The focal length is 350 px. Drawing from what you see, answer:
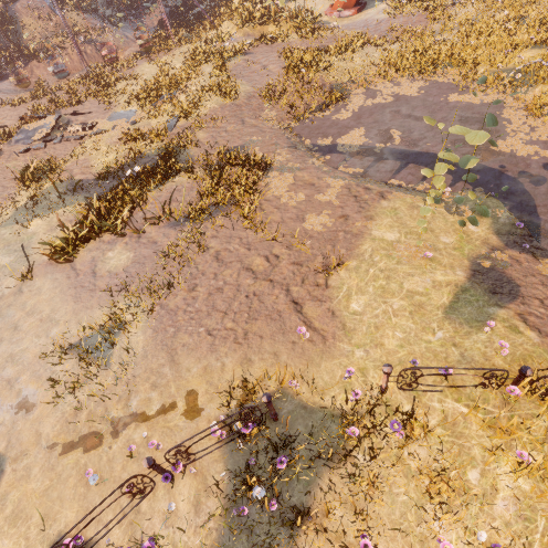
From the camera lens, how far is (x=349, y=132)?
45.8ft

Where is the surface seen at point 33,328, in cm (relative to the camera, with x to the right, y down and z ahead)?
(-597, 139, 877)

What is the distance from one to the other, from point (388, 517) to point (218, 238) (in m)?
7.53

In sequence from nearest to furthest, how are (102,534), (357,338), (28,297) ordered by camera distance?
(102,534) < (357,338) < (28,297)

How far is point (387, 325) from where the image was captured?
7102 mm

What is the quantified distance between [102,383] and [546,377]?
799 cm

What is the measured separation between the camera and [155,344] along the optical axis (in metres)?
7.83

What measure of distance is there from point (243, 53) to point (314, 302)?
17.7 metres

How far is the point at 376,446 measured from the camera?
18.2 feet

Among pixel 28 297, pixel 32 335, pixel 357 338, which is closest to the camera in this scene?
pixel 357 338

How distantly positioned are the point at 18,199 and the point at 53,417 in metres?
10.0

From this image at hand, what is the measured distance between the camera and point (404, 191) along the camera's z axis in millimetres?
10470

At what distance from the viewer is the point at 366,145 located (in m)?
13.1

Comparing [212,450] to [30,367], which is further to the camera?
[30,367]

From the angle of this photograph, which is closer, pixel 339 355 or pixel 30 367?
pixel 339 355

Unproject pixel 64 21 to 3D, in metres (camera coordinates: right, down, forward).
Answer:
(-12.88, -15.42, 23.24)

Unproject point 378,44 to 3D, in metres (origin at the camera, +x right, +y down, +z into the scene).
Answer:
(5.42, -11.77, 19.28)

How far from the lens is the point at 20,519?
5710 mm

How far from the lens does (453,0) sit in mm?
20443

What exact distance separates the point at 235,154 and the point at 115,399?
9.35 meters

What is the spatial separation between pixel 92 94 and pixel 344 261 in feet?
63.2

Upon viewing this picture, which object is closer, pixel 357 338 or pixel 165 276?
pixel 357 338

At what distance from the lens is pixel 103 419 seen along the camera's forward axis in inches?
265
